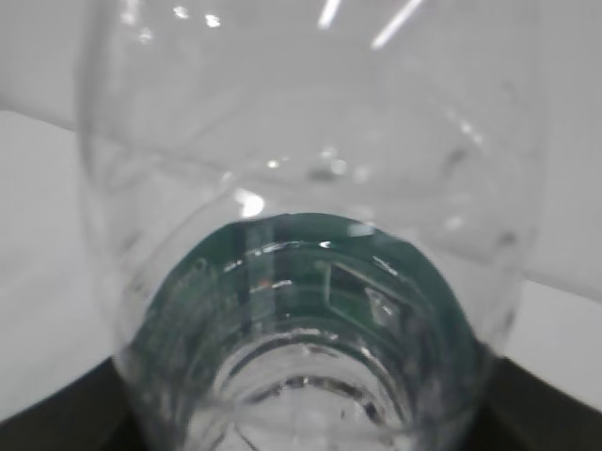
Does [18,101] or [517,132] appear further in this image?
[18,101]

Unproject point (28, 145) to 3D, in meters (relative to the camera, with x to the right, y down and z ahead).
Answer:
(-0.411, -0.097, 0.697)

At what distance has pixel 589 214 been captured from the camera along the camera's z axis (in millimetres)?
464

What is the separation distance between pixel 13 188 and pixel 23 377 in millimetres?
311

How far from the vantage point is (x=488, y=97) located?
44.0cm

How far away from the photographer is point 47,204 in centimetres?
57.9

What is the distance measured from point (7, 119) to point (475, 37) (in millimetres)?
727

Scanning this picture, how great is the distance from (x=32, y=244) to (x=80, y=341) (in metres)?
0.16

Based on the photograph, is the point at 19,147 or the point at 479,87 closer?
the point at 479,87

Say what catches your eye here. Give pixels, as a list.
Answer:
- bottle (310, 187)

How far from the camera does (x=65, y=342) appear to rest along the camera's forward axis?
41.2cm

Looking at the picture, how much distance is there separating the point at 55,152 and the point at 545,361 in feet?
2.24

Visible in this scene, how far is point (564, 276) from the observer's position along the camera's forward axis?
50.9cm

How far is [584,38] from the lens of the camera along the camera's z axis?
386 mm

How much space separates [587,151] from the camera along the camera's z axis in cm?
43.5

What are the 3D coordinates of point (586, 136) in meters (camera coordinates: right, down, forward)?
(0.260, -0.067, 0.428)

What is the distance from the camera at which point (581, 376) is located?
0.42m
